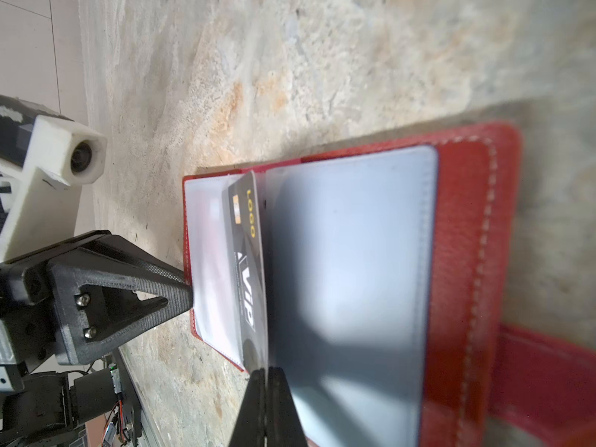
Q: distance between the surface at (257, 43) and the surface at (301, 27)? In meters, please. Approx. 0.027 m
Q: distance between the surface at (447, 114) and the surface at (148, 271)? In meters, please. Approx. 0.161 m
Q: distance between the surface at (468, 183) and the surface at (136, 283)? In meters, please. Approx. 0.161 m
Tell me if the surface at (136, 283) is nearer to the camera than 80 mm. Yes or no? No
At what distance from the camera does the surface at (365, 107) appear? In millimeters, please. Approx. 84 mm
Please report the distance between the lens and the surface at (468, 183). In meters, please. Approx. 0.067 m
